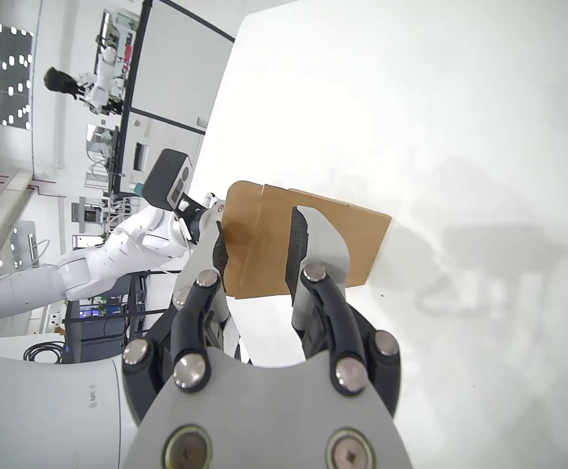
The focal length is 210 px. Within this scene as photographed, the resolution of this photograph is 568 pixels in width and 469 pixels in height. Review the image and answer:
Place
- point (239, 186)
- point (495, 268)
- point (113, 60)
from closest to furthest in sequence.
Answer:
point (239, 186), point (495, 268), point (113, 60)

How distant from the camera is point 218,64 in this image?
0.78m

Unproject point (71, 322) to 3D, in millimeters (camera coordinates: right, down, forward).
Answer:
(-1101, 526, 1101)

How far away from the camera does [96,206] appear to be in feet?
17.10

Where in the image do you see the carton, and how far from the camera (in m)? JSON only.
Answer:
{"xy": [360, 239], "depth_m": 0.201}

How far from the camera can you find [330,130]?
293mm

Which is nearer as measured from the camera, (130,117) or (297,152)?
(297,152)

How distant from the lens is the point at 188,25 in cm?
67.2

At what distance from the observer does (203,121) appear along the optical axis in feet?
2.87

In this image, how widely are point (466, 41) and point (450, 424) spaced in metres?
0.34

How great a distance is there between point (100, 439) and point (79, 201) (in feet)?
21.57

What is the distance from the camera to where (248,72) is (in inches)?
19.09

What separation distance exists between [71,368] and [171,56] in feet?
2.99

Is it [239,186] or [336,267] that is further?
[239,186]

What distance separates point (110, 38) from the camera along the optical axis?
1.61 meters

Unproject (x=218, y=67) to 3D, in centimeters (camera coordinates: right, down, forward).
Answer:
(-20.9, -59.8, 78.5)

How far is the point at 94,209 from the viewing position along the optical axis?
5.22 m

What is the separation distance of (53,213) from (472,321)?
705.8 centimetres
